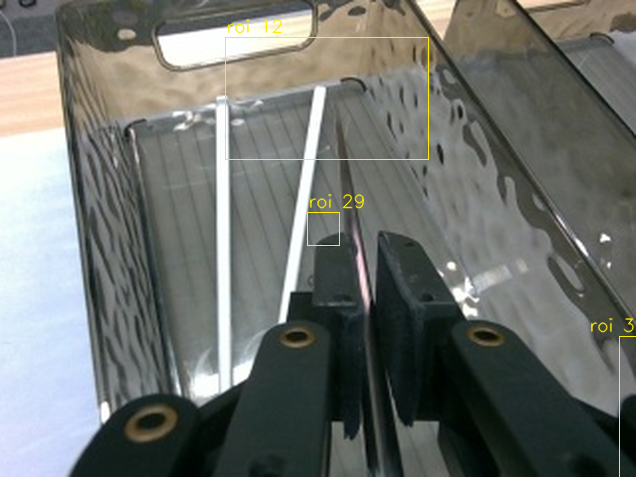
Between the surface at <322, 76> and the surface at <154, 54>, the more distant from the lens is the surface at <322, 76>.
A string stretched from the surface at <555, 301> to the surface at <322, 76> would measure 0.188 m.
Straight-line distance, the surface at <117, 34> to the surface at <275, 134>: 0.091 m.
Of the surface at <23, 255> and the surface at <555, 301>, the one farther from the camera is the surface at <23, 255>.
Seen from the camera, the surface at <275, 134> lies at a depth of 0.253 m.
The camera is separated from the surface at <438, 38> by 0.187 m.
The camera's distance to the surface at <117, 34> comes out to 0.207 m.
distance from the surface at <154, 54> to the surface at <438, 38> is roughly 0.141 m
